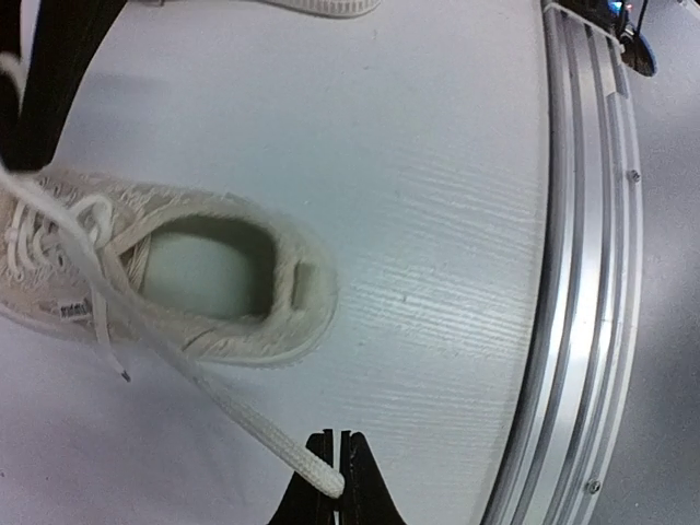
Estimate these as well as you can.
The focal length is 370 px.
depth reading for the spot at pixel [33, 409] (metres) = 0.17
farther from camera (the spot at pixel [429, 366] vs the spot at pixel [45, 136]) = spot at pixel [429, 366]
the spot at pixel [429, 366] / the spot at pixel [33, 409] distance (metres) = 0.26
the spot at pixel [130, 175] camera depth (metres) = 0.20
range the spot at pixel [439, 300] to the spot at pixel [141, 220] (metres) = 0.16
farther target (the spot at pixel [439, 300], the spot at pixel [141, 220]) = spot at pixel [439, 300]
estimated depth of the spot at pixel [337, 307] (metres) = 0.21
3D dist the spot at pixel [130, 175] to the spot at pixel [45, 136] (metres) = 0.13
